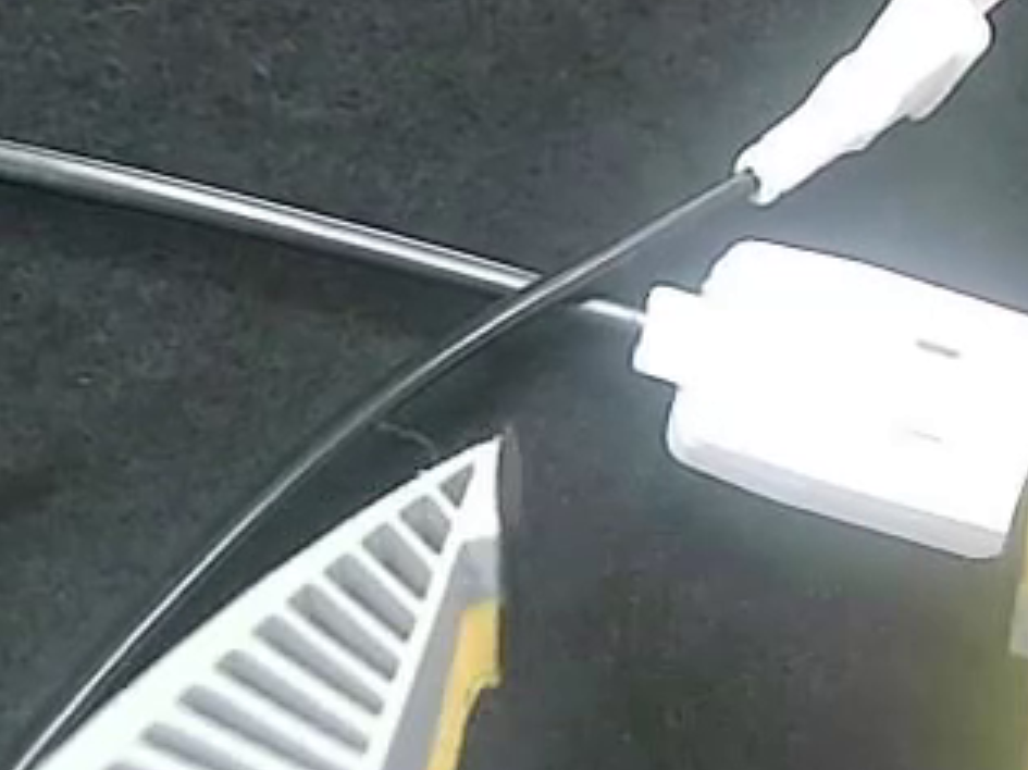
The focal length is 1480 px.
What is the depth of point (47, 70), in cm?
18.7
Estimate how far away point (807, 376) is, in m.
0.18
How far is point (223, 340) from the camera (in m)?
0.18
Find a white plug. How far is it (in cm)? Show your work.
Position in the image: (872, 396)
Edge pixels: (816, 509), (888, 272)
Span in the image = √((888 - 816)² + (509 - 272)²) = 248 px
Actual span ≈ 3.1 cm
Depth = focal length × actual span / span in the image = 1480 × 3.1 / 248 = 18.5 cm
